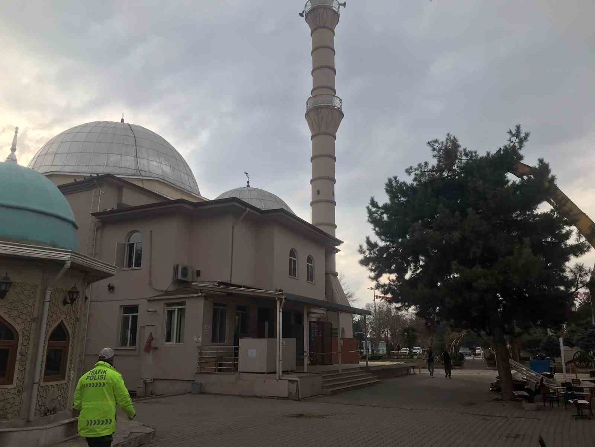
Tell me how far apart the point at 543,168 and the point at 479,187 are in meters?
1.93

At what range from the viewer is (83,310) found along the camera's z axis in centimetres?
902

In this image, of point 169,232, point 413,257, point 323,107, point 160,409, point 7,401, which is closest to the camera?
point 7,401

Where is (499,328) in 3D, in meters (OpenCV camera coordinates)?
(5.76, 2.99, 13.16)

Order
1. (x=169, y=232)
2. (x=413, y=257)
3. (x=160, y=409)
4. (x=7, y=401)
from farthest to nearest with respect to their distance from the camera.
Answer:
1. (x=169, y=232)
2. (x=413, y=257)
3. (x=160, y=409)
4. (x=7, y=401)

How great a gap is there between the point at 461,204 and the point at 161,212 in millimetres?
10878

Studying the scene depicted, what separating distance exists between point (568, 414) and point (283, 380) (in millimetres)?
7211

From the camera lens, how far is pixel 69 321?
8484mm

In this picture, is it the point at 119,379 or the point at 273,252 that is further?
the point at 273,252

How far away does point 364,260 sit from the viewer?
15328 mm

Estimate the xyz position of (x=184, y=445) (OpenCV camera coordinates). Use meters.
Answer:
(-1.81, 3.56, 7.41)

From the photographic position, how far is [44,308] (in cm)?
768

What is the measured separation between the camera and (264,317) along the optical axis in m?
18.7

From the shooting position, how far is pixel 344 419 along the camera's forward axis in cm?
999

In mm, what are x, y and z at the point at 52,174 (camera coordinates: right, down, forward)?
(-12069, -2432, 22781)

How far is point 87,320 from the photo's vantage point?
693 inches

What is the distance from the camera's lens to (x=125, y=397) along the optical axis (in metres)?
4.81

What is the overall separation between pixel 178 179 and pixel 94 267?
17.6 meters

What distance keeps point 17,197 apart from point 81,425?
191 inches

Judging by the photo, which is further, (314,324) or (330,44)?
(330,44)

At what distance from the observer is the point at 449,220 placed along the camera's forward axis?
12.8 meters

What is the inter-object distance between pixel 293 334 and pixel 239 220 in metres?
5.85

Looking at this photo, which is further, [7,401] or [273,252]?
[273,252]
